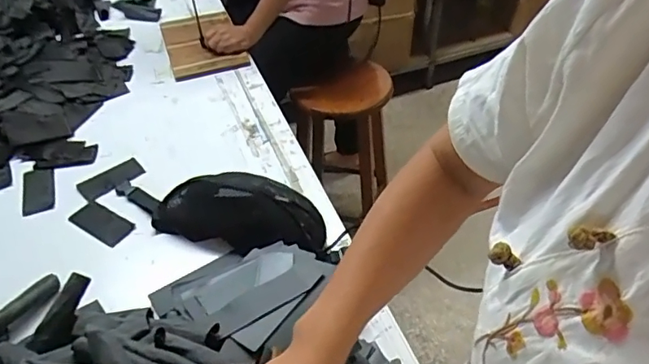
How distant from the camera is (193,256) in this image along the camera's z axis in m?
0.870

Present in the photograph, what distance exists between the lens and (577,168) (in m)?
0.269

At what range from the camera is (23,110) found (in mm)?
1049

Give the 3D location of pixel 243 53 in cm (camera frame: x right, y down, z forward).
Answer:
(-19.8, -31.5, 127.4)

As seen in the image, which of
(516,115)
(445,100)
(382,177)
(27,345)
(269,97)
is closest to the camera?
(516,115)

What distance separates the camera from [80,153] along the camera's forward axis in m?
1.035

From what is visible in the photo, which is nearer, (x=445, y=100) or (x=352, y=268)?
(x=352, y=268)

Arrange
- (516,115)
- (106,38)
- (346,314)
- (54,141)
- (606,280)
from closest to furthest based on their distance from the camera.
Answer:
(606,280)
(516,115)
(346,314)
(54,141)
(106,38)

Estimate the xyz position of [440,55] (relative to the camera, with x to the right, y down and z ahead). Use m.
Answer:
(0.549, -0.599, 2.472)

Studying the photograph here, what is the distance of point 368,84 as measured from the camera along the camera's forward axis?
60.04 inches

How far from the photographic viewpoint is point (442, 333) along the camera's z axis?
1609mm

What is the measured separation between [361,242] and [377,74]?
1.150 metres

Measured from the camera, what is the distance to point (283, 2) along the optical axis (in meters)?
1.328

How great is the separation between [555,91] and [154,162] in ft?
2.893

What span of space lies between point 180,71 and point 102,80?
171 millimetres

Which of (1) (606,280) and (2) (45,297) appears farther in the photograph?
(2) (45,297)

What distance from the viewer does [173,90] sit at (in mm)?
1190

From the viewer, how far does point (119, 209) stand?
933 millimetres

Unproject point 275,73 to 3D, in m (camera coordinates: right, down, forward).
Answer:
(-0.133, -0.292, 1.405)

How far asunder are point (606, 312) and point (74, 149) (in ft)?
3.363

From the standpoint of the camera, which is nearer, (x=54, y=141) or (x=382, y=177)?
(x=54, y=141)

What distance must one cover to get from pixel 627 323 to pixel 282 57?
1.257 metres

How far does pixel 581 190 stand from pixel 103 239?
2.661 feet
